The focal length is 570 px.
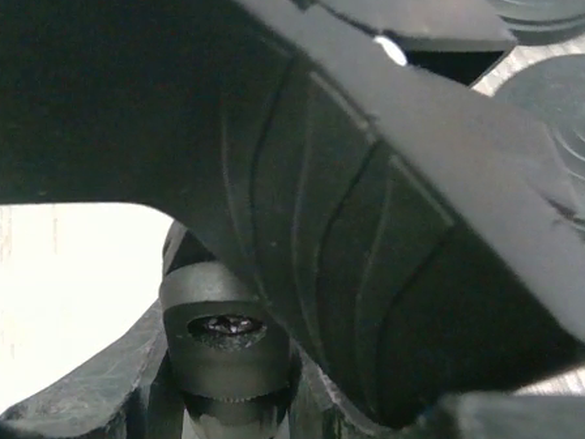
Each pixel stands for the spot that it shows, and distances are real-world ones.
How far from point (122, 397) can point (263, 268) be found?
31mm

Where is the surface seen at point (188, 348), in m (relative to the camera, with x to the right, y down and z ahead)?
(-0.018, 0.022, 0.095)

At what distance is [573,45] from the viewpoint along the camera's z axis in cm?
34.8

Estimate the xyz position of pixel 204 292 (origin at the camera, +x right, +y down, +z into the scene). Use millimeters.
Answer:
(-14, 11, 85)

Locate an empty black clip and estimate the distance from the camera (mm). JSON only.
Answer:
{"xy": [380, 208], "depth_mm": 53}

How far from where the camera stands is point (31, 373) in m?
0.261

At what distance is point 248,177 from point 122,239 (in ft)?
0.818

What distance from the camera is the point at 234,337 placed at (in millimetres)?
94

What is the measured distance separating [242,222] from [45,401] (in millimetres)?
41

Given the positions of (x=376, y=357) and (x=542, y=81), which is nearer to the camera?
(x=376, y=357)

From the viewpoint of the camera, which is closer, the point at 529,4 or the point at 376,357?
the point at 376,357

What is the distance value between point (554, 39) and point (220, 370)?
12.88 inches

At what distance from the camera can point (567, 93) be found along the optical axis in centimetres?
30.6

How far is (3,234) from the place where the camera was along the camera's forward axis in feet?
0.978

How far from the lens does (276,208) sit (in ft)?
0.198

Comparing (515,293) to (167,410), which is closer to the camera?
(515,293)

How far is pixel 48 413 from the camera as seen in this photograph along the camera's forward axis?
7.0 cm

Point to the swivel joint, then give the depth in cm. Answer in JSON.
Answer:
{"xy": [230, 339], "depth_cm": 9.4}

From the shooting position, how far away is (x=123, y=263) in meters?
0.288
